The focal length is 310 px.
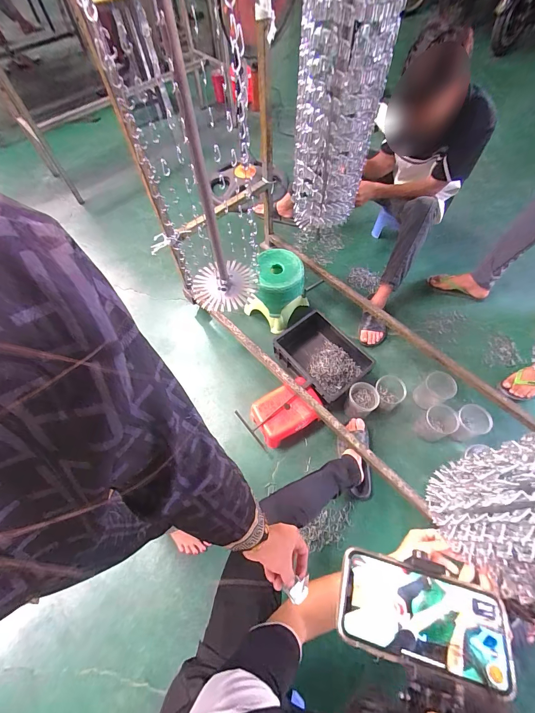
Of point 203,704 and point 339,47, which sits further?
point 339,47

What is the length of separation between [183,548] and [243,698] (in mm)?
730

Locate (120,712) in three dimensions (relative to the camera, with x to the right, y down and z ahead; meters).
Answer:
(-0.411, 0.995, 0.871)

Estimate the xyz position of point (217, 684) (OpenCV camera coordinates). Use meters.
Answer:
(-0.063, 0.416, 0.396)

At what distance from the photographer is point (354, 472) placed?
103.3cm

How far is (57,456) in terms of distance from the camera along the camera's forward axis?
0.189m

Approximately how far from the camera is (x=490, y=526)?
19.90 inches

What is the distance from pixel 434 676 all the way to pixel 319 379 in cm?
103.5

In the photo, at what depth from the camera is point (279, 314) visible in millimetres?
1341

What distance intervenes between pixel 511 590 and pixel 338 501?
0.597 metres

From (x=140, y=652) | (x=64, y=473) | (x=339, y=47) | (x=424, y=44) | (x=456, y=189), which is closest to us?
(x=64, y=473)

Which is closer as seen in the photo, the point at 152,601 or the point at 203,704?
the point at 203,704

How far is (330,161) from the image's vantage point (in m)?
0.992

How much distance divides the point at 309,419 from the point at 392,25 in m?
1.163

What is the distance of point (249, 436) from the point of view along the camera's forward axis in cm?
120.3

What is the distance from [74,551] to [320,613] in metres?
0.521

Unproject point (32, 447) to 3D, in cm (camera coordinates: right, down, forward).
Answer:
(-13.7, 5.3, 18.2)

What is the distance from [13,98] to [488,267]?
234.0 cm

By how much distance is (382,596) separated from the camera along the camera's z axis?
0.992 ft

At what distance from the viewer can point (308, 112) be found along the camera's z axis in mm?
920

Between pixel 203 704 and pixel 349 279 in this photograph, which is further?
pixel 349 279

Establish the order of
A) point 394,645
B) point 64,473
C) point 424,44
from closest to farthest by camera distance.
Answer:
1. point 64,473
2. point 394,645
3. point 424,44

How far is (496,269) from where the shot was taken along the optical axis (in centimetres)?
143.2
